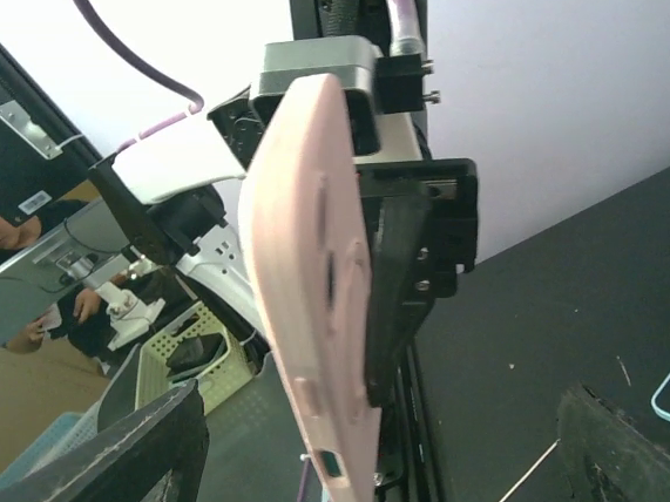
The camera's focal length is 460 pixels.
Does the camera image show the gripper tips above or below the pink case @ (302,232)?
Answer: below
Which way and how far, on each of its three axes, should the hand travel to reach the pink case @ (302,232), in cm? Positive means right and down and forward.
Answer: (-1.6, -3.5, 1.0)
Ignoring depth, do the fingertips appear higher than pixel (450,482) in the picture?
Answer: yes
